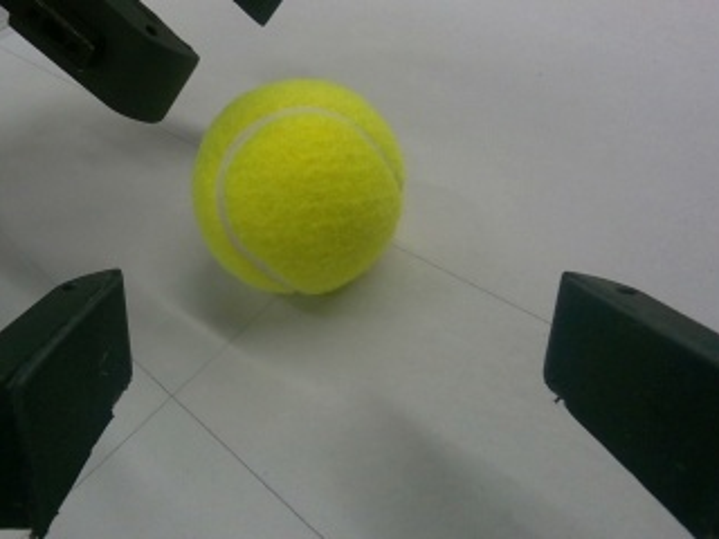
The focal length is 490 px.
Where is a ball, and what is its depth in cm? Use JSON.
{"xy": [299, 187], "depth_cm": 12.5}
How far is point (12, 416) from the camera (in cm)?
6.0
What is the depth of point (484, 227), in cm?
18.1
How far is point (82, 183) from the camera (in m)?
0.231
